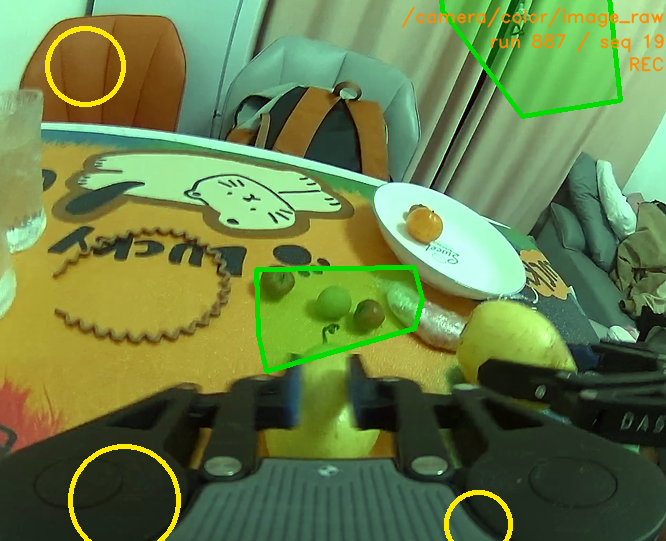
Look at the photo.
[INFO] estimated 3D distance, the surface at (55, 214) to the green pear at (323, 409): 31.8 cm
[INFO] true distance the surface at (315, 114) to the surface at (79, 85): 66.4 cm
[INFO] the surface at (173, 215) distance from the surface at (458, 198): 171.2 cm
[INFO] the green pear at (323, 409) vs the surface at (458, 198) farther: The surface at (458, 198)
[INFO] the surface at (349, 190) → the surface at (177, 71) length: 67.0 cm
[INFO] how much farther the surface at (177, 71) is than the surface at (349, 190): 28.8 cm
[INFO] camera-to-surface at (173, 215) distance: 31.6 cm
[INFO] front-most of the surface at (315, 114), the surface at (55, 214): The surface at (55, 214)
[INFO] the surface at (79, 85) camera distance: 66.7 cm
